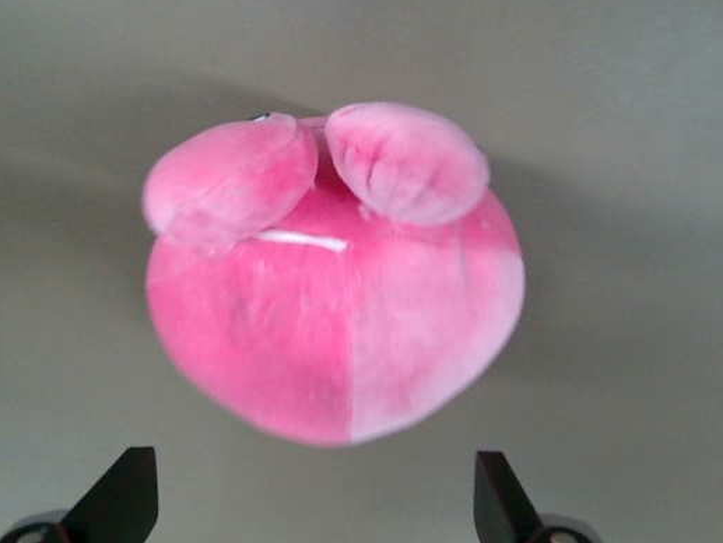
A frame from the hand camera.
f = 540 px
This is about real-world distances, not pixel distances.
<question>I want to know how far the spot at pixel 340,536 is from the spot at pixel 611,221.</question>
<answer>0.324 meters.</answer>
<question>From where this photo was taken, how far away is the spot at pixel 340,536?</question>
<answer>0.447 meters.</answer>
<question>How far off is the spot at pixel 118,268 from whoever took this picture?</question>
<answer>0.352 meters.</answer>
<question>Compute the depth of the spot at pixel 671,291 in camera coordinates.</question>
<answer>0.365 meters.</answer>
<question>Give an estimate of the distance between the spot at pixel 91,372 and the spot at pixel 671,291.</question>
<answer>0.406 meters.</answer>
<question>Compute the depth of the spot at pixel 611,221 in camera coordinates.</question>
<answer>0.345 meters.</answer>
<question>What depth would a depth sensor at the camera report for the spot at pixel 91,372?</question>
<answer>0.382 meters.</answer>
